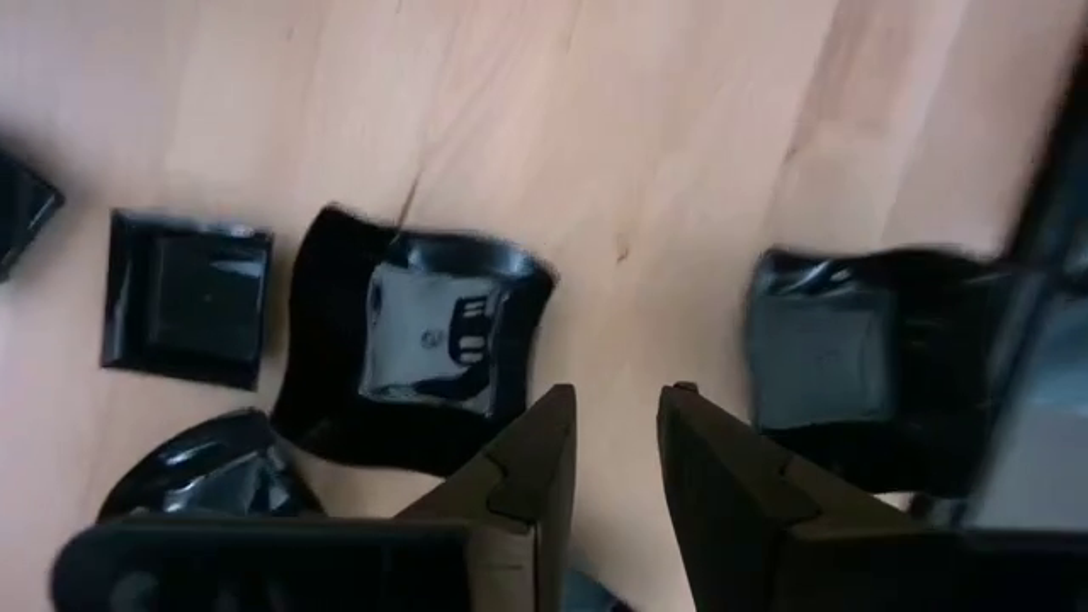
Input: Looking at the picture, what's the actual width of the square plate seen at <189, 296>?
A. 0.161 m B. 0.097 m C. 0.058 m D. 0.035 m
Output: C
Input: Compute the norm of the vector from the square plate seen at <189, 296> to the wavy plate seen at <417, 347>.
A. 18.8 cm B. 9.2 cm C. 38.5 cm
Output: B
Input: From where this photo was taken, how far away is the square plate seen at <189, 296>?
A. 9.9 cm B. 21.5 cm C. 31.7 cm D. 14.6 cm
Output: B
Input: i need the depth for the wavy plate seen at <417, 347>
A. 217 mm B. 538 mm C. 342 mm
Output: A
